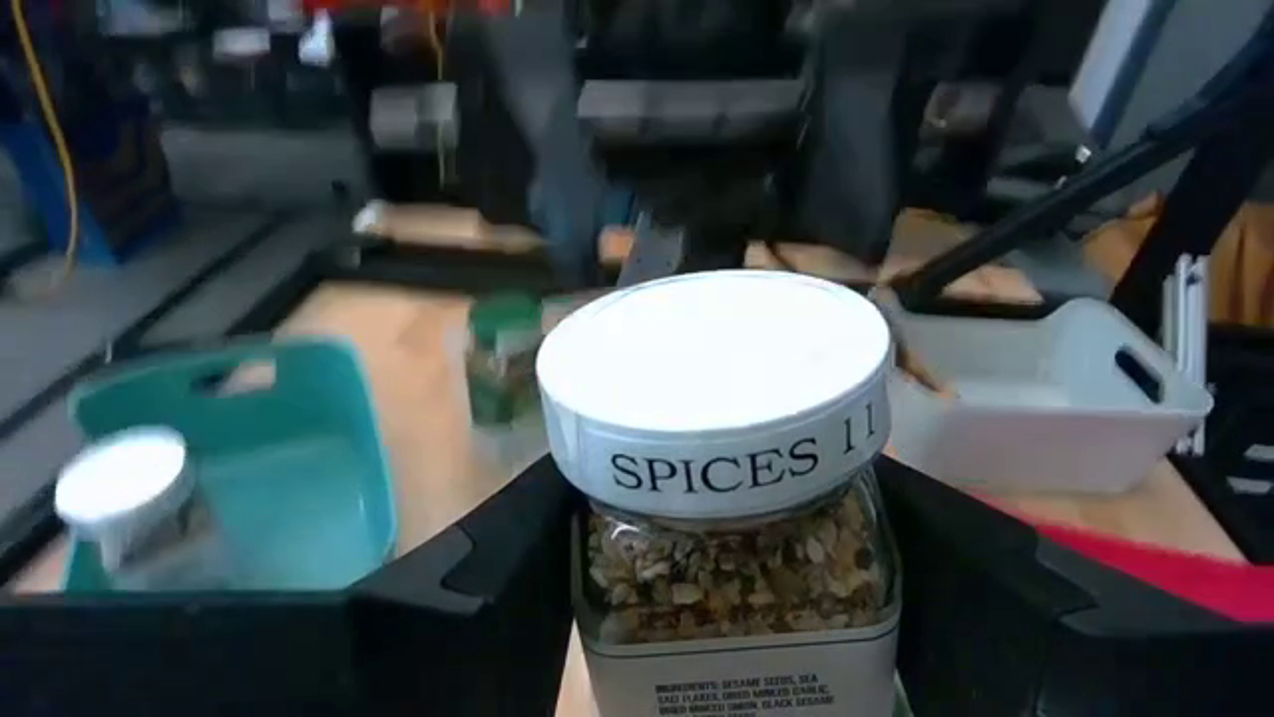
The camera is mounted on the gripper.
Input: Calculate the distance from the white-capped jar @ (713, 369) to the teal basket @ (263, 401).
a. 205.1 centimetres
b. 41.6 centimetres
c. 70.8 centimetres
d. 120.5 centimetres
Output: b. 41.6 centimetres
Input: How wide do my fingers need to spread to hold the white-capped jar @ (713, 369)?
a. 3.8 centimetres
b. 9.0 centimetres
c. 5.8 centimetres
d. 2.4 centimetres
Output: a. 3.8 centimetres
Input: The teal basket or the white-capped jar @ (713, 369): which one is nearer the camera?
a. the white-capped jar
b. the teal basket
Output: a. the white-capped jar
